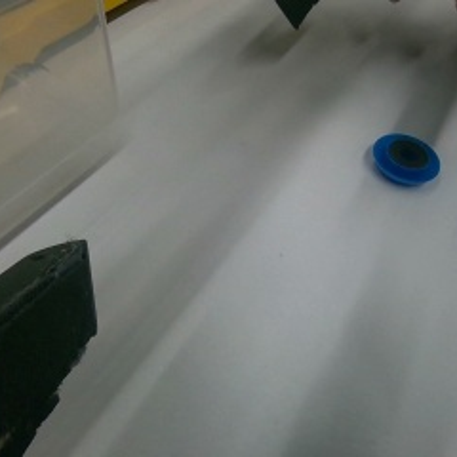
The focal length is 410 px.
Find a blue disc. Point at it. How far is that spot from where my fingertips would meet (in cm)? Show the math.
Where the fingertips would meet: at (292, 256), depth ≈ 11.4 cm
Blue disc: at (406, 160), depth ≈ 17.5 cm
Ahead = object depth - fingertip depth = 17.5 - 11.4 = 6.1 cm
Right of the fingertips ≈ 5.4 cm
Down from the fingertips ≈ -3.6 cm
Distance = √(ahead² + right² + down²) = √(6.1² + 5.4² + (-3.6)²) = 8.9 cm
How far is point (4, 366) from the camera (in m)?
0.060
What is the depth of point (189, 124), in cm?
18.7
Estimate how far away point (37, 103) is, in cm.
18.5
